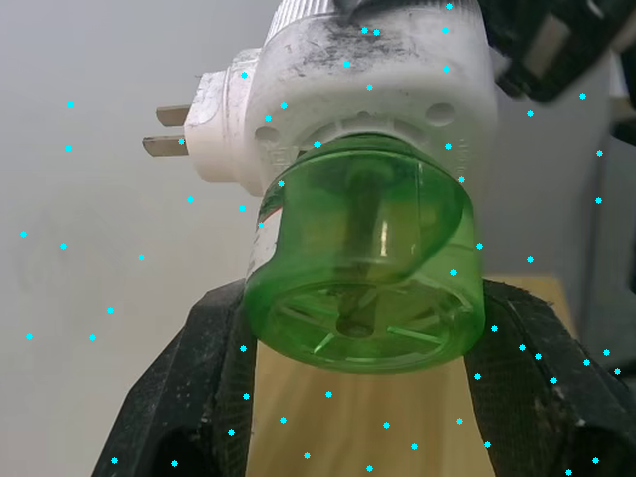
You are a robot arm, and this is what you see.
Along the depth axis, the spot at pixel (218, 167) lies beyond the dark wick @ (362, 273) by 4.2cm.
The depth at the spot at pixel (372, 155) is 7.8cm.
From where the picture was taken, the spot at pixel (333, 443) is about 33.8cm away.
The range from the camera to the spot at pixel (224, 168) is 11.1cm.
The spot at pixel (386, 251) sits 6.9cm from the camera.
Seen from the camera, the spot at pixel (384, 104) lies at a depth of 8.7cm.
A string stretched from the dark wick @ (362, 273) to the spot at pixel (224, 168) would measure 5.4cm.
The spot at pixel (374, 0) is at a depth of 9.1cm.
